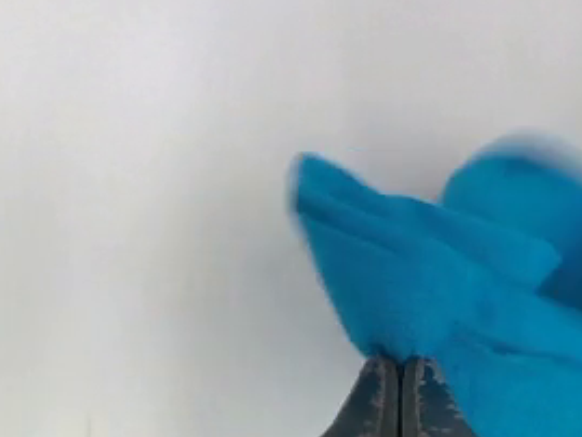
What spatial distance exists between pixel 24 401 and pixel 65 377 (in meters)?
0.024

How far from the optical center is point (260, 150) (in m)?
0.539

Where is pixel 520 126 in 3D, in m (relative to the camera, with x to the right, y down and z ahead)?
(0.151, -0.061, 0.548)

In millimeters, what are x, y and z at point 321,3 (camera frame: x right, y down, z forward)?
(22, -145, 585)

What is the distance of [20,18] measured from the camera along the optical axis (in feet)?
1.894

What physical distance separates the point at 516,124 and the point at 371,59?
0.105 metres

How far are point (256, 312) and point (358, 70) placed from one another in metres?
0.178

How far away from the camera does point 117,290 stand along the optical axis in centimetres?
50.1

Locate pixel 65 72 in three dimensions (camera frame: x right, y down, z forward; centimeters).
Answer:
(-13.9, -9.0, 56.1)

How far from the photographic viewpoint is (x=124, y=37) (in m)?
0.572

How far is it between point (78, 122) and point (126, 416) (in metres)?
0.187

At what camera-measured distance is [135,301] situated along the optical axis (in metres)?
0.499

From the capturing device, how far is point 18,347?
1.603 feet

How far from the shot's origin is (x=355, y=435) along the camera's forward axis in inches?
4.10

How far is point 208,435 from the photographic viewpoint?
467mm

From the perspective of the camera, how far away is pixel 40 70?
0.562 m
